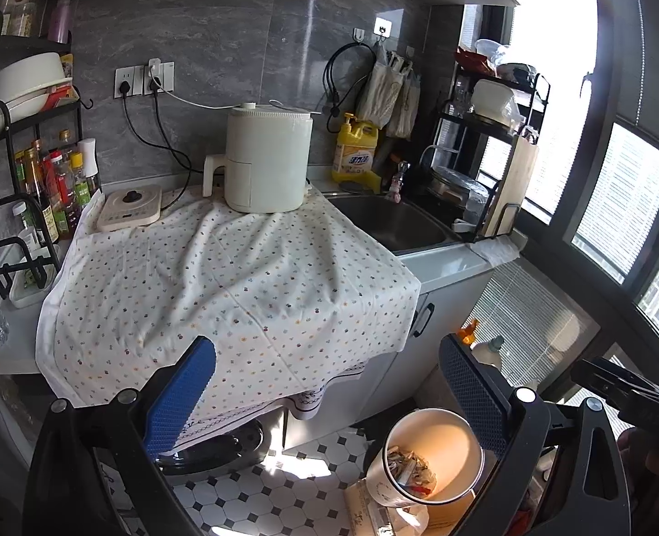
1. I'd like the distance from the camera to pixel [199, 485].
The distance from the camera to pixel [199, 485] comes out to 78.8 centimetres.
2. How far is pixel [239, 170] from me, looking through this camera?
From the look of it, pixel [239, 170] is 59.2 centimetres from the camera.
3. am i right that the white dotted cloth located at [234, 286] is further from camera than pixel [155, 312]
yes
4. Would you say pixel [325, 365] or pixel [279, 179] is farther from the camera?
Of pixel [325, 365] and pixel [279, 179], the more distant from the viewpoint is pixel [279, 179].
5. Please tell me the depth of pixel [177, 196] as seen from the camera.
The estimated depth of pixel [177, 196] from the camera is 64.3 centimetres.
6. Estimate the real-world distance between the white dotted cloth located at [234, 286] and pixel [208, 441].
distance from the white dotted cloth located at [234, 286] to pixel [208, 441] is roughly 51.0 centimetres
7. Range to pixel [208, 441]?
The depth of pixel [208, 441] is 61.7 centimetres.
